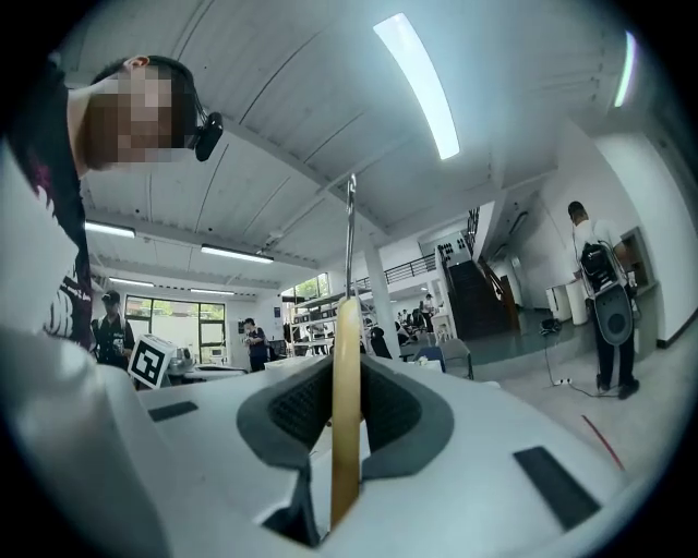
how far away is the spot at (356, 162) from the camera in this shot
61.8 inches
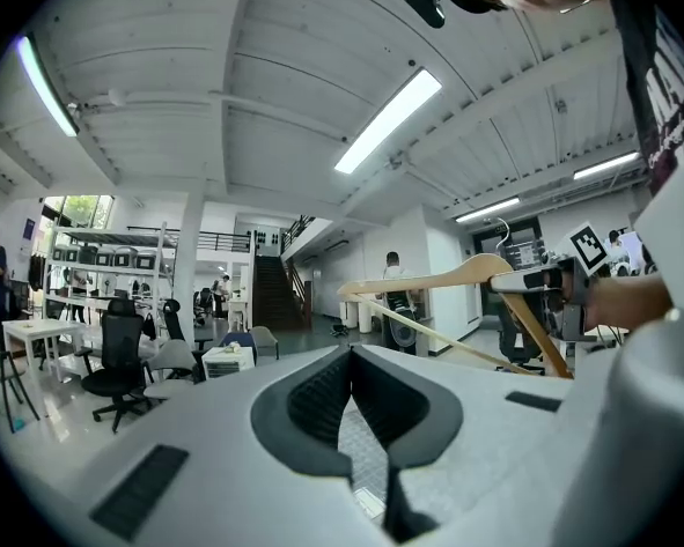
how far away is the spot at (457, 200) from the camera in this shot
112.2 inches
